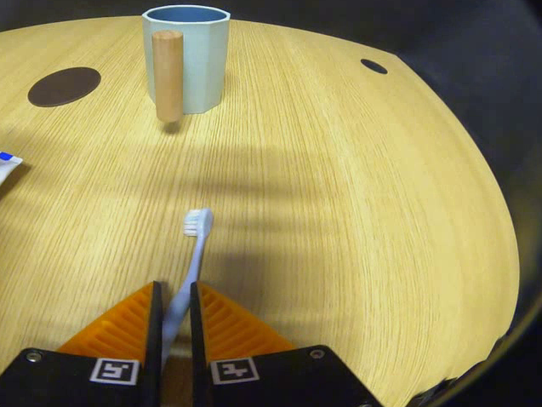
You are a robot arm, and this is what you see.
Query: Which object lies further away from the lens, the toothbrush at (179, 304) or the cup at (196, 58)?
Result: My answer is the cup.
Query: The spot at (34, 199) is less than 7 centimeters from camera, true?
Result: no
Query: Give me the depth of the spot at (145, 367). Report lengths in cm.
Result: Maybe 7.2 centimeters.
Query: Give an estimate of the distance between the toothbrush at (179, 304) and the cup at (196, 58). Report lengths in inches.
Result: I get 7.9 inches.
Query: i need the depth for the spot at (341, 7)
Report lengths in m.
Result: Maybe 0.417 meters.
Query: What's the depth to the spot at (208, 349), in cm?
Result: Roughly 9.0 centimeters from the viewpoint.
